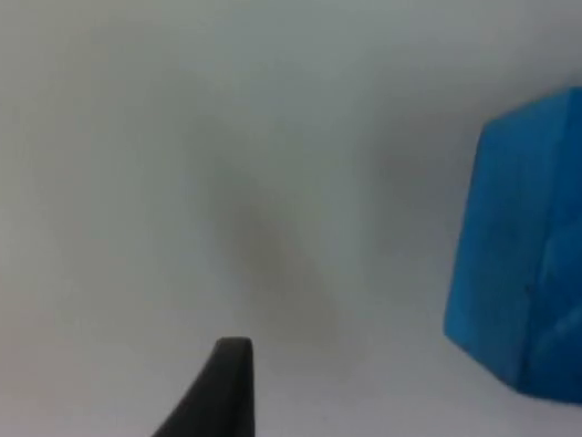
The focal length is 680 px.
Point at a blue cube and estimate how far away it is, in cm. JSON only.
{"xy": [542, 247], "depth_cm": 10.7}
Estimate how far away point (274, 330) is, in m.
0.156
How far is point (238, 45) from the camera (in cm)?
16.0
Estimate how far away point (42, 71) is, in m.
0.161
